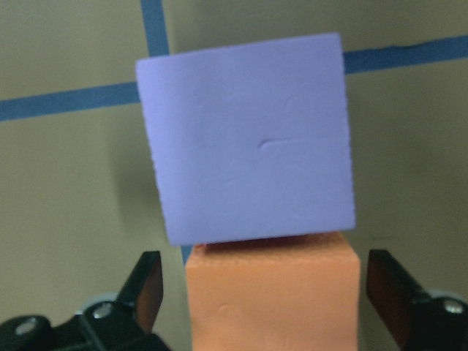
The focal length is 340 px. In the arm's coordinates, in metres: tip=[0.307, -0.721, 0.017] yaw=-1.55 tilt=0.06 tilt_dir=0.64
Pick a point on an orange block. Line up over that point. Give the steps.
Orange block: at (278, 294)
Going straight down, the gripper lands at: (264, 257)
Gap right in the picture ≈ 0.004 m
Gap up in the picture ≈ 0.005 m, after correcting for the viewing angle (in raw pixels, the point is below the landing spot)
Picture right, in the arm's axes = (cos(yaw), sin(yaw)) = (cos(-1.55), sin(-1.55)) = (0.021, -1.000)
Picture up, in the arm's axes = (-sin(yaw), cos(yaw)) = (1.000, 0.021)
Move = gap right × picture right + gap up × picture up = 0.004 × (0.021, -1.000) + 0.005 × (1.000, 0.021) = (0.005, -0.004) m
Goal = tip + move = (0.307, -0.721) + (0.005, -0.004) = (0.312, -0.725) m
Length of the move = √(0.005² + (-0.004)²) = 0.006 m
Already lined up (within 0.02 m)? 0.006 < 0.02, so yes
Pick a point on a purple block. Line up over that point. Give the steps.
Purple block: at (247, 129)
Going straight down, the gripper lands at: (264, 257)
Gap right in the picture ≈ -0.005 m
Gap up in the picture ≈ 0.060 m
Picture right, in the arm's axes = (cos(yaw), sin(yaw)) = (cos(-1.55), sin(-1.55)) = (0.021, -1.000)
Picture up, in the arm's axes = (-sin(yaw), cos(yaw)) = (1.000, 0.021)
Move = gap right × picture right + gap up × picture up = -0.005 × (0.021, -1.000) + 0.060 × (1.000, 0.021) = (0.060, 0.006) m
Goal = tip + move = (0.307, -0.721) + (0.060, 0.006) = (0.367, -0.715) m
Length of the move = √(0.060² + 0.006²) = 0.060 m
Already lined up (within 0.02 m)? 0.060 ≥ 0.02, so no
